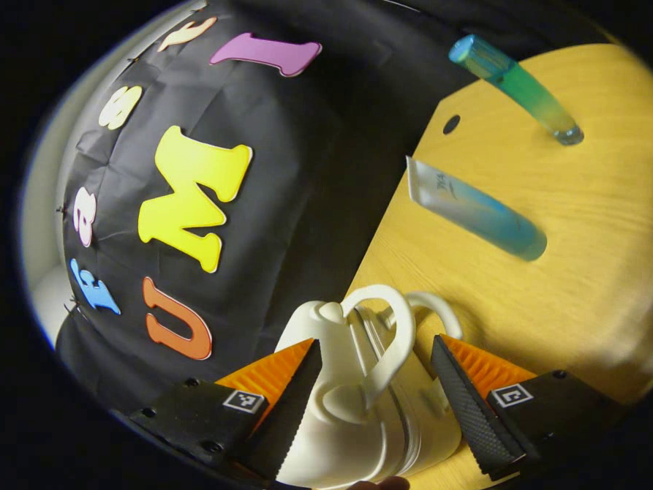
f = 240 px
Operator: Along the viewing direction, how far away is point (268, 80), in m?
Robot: Somewhere near 0.412 metres.
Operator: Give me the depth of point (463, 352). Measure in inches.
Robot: Depth: 3.9 inches.
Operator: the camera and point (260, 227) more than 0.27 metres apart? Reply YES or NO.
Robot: YES
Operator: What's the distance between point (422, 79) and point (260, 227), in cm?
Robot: Somewhere around 57.5 centimetres.
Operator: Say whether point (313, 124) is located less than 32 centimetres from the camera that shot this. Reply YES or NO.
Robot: NO
